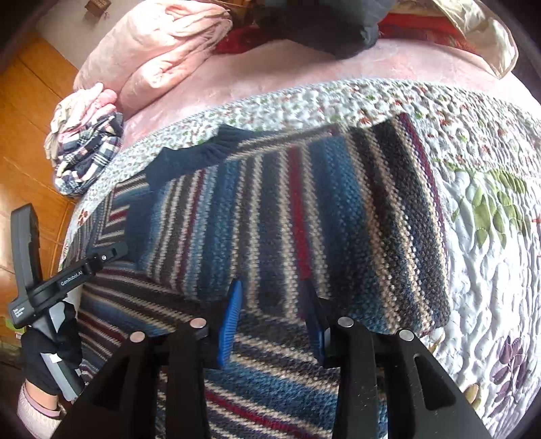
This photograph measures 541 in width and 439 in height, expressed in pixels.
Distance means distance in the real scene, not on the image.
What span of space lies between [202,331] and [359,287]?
0.304ft

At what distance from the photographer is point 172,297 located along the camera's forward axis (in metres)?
0.191

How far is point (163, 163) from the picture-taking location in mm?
288

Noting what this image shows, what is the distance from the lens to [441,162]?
0.140 metres

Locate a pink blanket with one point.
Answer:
[159,51]

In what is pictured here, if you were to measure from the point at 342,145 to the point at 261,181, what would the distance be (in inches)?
3.15

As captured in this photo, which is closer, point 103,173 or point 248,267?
point 248,267

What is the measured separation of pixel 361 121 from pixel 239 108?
0.642 ft

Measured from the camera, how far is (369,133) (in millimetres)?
147

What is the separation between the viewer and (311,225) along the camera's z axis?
150 millimetres

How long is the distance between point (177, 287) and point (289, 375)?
0.417 feet

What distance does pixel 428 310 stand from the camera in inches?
3.54

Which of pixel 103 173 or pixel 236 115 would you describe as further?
pixel 103 173

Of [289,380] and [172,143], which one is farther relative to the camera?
[172,143]

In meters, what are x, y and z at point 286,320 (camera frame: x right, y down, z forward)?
(0.011, 0.066, 0.140)

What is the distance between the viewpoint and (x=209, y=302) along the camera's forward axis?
15.9 centimetres

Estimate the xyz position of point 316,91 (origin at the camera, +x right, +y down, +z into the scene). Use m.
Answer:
(0.064, -0.195, 0.242)

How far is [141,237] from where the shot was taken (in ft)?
0.768
